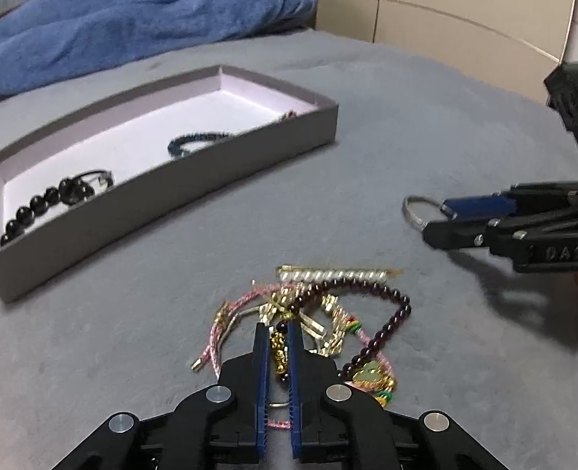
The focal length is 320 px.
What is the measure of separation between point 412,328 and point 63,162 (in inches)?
12.50

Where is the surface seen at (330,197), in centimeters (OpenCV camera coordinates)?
(2.8, -2.6, 21.4)

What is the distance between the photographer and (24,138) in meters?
0.22

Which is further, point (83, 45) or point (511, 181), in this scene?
point (83, 45)

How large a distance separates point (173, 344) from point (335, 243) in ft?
0.34

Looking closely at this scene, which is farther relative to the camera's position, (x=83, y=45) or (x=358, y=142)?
(x=83, y=45)

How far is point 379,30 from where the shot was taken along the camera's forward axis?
1.29 m

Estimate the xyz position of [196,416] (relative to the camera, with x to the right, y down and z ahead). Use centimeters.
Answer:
(-2.1, 4.2, 6.3)

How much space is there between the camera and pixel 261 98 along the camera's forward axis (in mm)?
327

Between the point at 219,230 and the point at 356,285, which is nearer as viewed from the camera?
the point at 356,285

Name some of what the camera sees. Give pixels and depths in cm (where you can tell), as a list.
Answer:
- dark red bead bracelet [388,327]
- pearl hair pin [331,274]: 16.0 cm
- black bead bracelet [44,206]
- grey bed cover [24,404]

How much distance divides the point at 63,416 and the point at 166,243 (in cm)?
11.2

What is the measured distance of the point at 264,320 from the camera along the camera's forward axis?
0.14m

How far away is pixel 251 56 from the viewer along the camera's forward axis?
1.912 feet

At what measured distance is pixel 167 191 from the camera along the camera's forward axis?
181 mm

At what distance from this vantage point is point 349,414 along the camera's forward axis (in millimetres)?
66

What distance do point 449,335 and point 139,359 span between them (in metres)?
0.15

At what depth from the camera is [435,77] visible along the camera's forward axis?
548 mm
